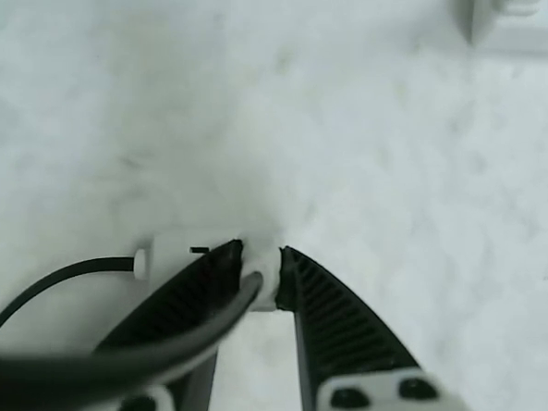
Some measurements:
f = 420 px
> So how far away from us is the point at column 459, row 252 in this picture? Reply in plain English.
The distance from the camera to the point at column 459, row 252 comes out to 15.7 cm.
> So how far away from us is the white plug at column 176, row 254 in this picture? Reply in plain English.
The distance from the camera to the white plug at column 176, row 254 comes out to 14.4 cm.
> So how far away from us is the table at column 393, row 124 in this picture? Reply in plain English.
The distance from the camera to the table at column 393, row 124 comes out to 16.6 cm.
